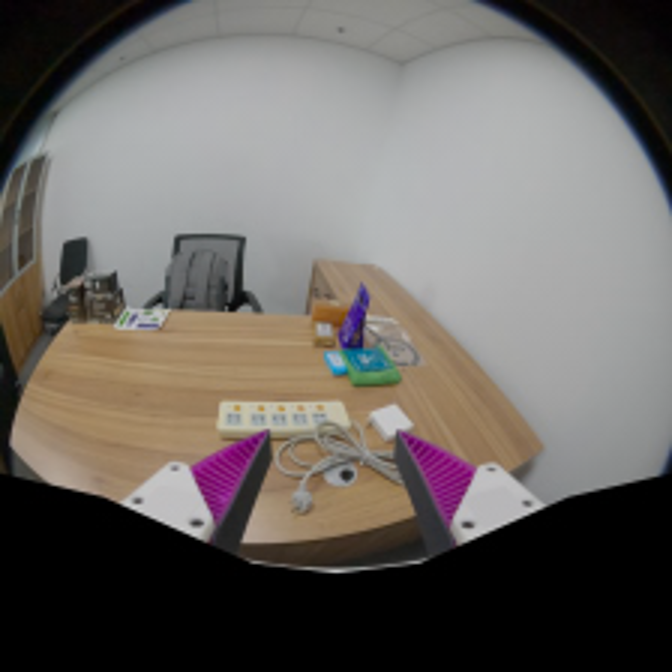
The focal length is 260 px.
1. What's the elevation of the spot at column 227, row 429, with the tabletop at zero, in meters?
0.03
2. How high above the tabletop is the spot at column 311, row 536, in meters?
0.00
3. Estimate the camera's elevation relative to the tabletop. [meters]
0.45
